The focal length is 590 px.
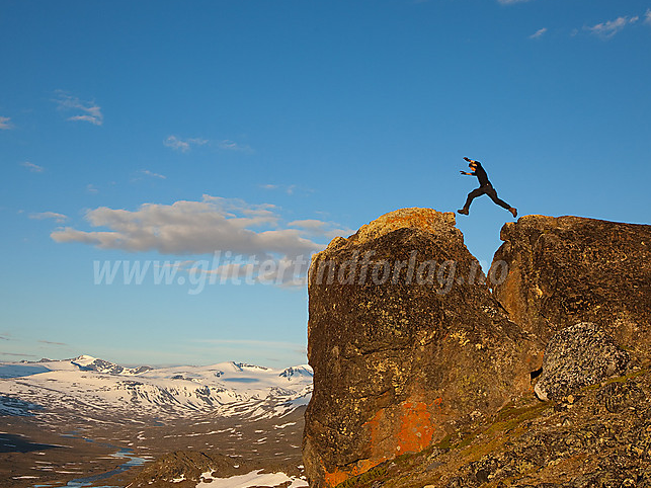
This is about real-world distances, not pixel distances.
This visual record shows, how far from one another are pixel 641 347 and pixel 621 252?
6.18 metres

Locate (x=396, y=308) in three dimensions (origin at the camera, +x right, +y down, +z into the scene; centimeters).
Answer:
(388, 351, 3213)

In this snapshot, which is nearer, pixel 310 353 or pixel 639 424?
pixel 639 424

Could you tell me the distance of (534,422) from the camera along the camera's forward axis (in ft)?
76.3

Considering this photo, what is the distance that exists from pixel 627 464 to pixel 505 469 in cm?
406

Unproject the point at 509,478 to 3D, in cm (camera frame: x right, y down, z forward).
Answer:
(601, 764, 1933)

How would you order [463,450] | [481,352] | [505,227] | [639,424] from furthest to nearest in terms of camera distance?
[505,227] > [481,352] > [463,450] > [639,424]

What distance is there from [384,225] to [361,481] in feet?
49.8

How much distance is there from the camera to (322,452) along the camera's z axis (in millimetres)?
31371

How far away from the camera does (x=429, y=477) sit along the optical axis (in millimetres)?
22942

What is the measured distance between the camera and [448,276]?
33.1m

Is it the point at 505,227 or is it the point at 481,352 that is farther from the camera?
the point at 505,227

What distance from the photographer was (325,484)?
102ft

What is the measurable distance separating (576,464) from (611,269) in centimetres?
1613

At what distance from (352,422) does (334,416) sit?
1.13 meters

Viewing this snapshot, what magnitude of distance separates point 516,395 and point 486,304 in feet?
17.6

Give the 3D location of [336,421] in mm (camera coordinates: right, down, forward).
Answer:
(599, 9375, 31007)

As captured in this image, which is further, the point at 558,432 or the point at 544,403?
the point at 544,403

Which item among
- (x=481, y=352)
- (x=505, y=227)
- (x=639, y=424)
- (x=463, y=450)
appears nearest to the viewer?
(x=639, y=424)

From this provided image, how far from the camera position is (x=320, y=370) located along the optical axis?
111 feet

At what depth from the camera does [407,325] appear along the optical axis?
3152 cm

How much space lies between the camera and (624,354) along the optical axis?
85.8 feet

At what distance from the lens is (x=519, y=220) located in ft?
116
